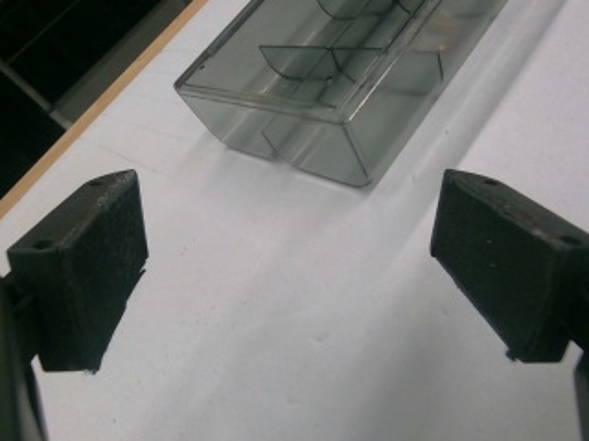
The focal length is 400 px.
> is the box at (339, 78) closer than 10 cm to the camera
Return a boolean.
false
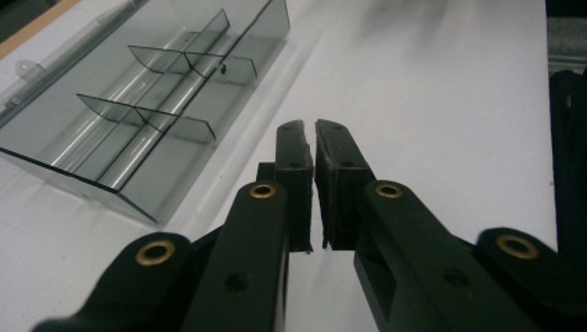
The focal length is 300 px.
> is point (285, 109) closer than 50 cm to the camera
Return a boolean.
true
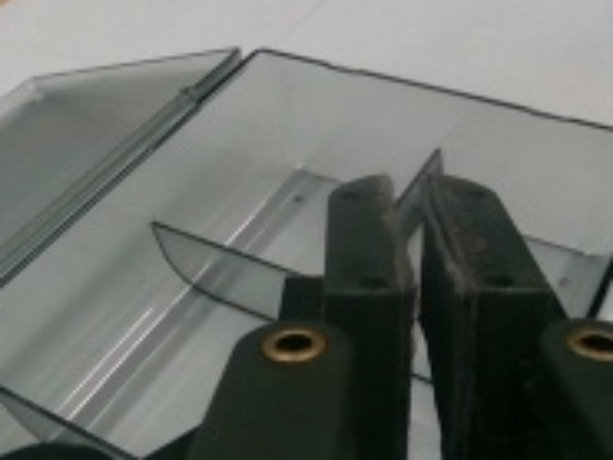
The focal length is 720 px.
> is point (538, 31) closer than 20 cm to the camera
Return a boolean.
false
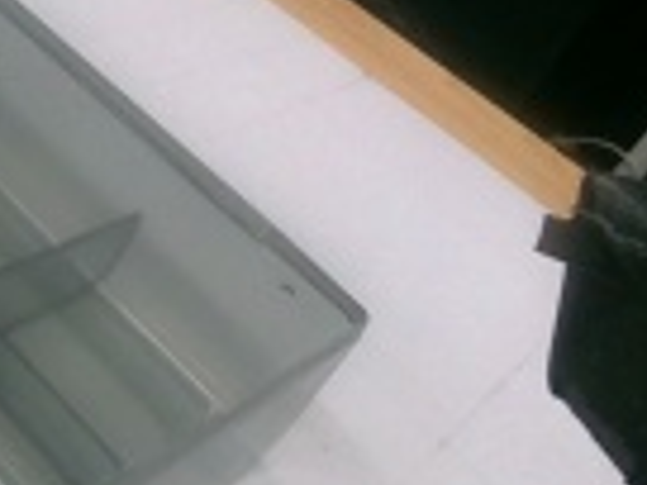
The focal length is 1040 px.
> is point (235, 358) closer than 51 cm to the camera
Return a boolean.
true
